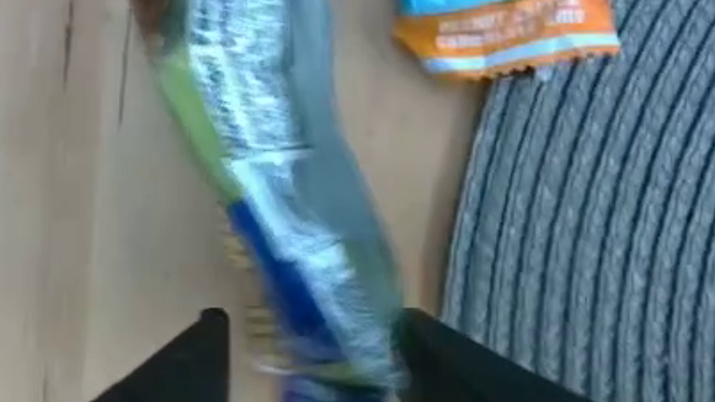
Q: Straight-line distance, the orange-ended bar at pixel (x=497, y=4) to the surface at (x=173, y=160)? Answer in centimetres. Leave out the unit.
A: 7.0
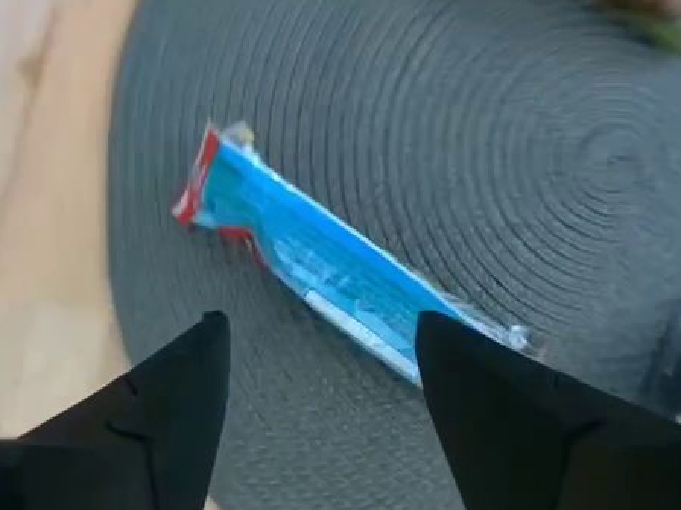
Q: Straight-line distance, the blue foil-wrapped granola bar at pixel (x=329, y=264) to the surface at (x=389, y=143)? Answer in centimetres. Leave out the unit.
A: 5.2
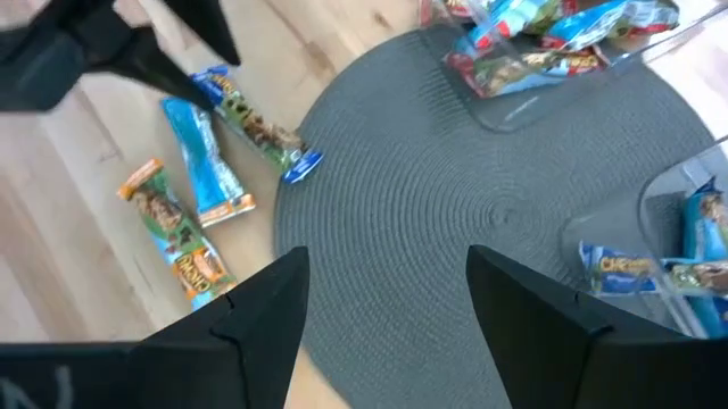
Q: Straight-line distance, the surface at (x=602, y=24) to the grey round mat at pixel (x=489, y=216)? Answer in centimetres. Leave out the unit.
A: 17.5
